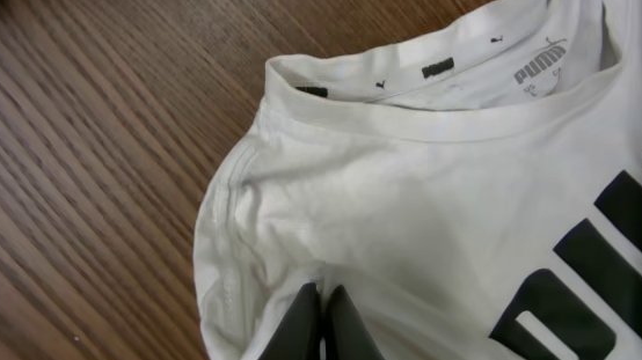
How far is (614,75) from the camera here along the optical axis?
0.16 metres

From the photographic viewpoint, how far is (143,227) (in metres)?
0.16

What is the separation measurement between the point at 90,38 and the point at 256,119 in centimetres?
7.5

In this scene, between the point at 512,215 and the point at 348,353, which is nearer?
the point at 348,353

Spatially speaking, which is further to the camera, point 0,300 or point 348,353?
point 0,300

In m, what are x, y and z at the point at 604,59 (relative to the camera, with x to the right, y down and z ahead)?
(0.125, -0.053, 0.161)

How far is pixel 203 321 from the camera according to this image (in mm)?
161

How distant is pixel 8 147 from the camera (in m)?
0.15

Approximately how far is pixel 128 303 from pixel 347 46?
148mm

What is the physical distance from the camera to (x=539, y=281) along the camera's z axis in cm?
17.7

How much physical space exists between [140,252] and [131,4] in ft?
0.34

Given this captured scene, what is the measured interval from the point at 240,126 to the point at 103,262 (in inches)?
3.30

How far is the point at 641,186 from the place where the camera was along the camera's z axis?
0.560ft

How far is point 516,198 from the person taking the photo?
0.17 meters

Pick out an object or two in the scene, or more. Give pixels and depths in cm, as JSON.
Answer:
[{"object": "collar", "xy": [442, 71], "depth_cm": 15.7}]

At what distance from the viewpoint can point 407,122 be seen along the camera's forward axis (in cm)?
15.8

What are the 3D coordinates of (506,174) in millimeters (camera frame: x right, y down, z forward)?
(83, -3, 165)
